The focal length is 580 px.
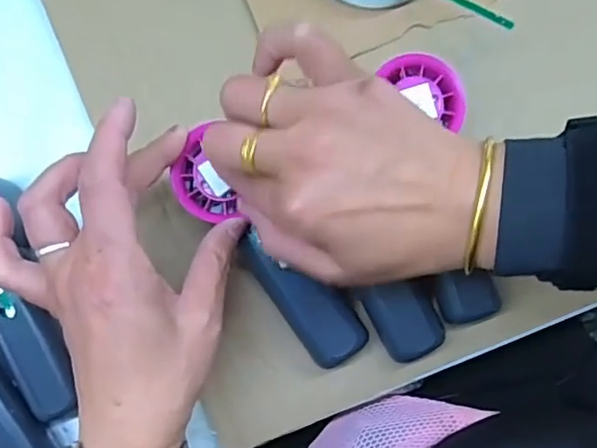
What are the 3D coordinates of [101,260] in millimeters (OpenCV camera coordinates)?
(-88, 18, 267)

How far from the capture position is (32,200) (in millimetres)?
288

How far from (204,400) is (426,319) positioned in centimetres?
14.8

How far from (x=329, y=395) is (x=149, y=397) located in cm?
13.3

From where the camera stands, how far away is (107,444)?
272 mm

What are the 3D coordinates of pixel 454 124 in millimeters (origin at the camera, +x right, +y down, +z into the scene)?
(90, -55, 337)

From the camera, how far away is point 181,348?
0.278m

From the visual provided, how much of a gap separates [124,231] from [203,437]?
0.164 m

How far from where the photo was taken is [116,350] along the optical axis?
0.878ft

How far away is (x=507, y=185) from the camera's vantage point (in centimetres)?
25.0

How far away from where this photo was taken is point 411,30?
1.315 ft

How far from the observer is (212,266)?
0.308 meters

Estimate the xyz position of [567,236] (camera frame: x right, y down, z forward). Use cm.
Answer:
(11.4, 0.6, 24.0)

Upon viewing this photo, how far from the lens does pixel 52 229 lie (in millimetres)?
288

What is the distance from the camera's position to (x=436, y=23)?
15.74 inches
